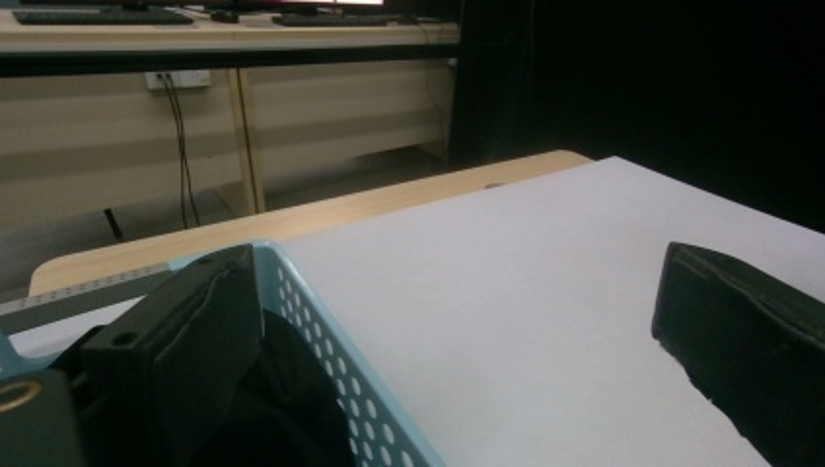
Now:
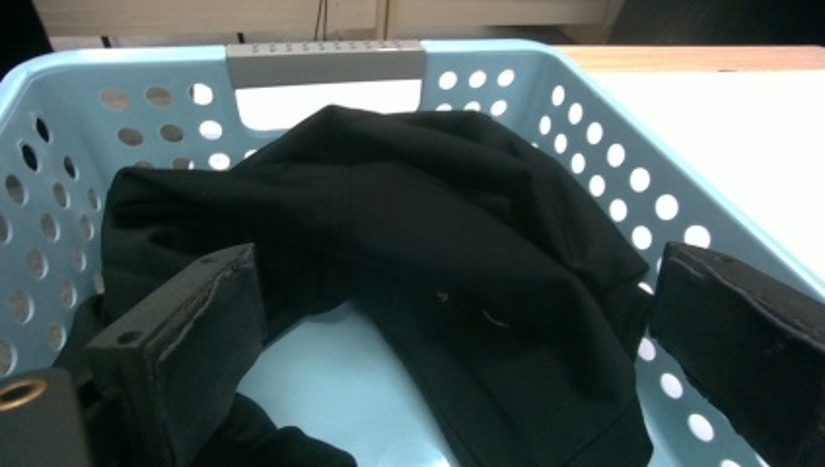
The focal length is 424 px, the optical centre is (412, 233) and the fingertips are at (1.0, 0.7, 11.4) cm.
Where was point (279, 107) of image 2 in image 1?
[57, 334]
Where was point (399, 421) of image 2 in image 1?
out of view
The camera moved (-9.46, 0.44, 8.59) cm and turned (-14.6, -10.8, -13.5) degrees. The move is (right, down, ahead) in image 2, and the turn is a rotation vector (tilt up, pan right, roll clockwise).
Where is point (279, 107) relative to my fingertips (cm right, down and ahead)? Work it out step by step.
Match in image 1: (57, 334)
Lens distortion: small
With the camera's turn undone = (57, 334) rotated by (14.6, 10.8, 13.5) degrees = (176, 154)
Parallax in x = 176 − 279 = -103 px
Pixels from centre = 176 − 412 = -236 px
Depth = (focal length × move right − pixels from centre × move ahead) ÷ parallax = (424 × (-9.46) − (-236) × 8.59) ÷ (-103) = (-4011.04 − (-2027.24)) ÷ (-103) = -1983.8 ÷ (-103) = 19.3 cm
Right of the camera = (x − centre x) × depth ÷ focal length = (279 − 412) × 19.3 ÷ 424 = -6.1 cm
Down from the camera = (y − centre y) × depth ÷ focal length = (107 − 233) × 19.3 ÷ 424 = -5.7 cm
Offset = (right, down, depth) − fingertips = (-6.1, -5.7, 19.3) − (1.0, 0.7, 11.4) = (-7.1, -6.4, 7.9) cm
Would the fingertips close on that exact spot? no
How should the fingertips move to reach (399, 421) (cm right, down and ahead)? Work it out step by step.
Match in image 1: out of view, so can't triangulate
Estimated depth ≈ 15.5 cm
Right of the camera = (x − centre x) × depth ÷ focal length = (399 − 412) × 15.5 ÷ 424 = -0.5 cm
Down from the camera = (y − centre y) × depth ÷ focal length = (421 − 233) × 15.5 ÷ 424 = 6.9 cm
Offset = (right, down, depth) − fingertips = (-0.5, 6.9, 15.5) − (1.0, 0.7, 11.4) = (-1.5, 6.2, 4.1) cm
Would the fingertips close on that exact spot? no
